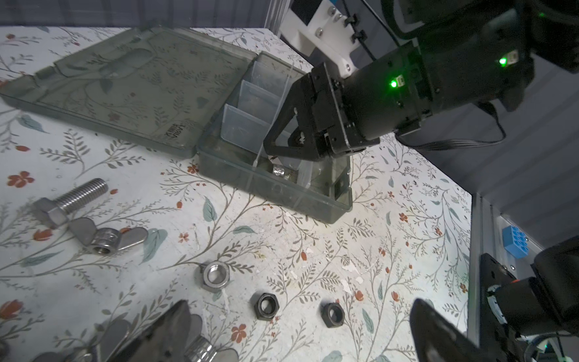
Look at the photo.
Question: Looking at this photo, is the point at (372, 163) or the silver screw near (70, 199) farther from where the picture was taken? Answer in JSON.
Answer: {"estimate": "point at (372, 163)"}

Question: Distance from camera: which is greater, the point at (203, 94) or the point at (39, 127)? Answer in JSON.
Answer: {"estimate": "point at (203, 94)"}

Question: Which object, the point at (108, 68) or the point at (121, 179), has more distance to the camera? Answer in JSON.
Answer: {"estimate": "point at (108, 68)"}

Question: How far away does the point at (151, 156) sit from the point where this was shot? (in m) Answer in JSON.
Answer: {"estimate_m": 0.276}

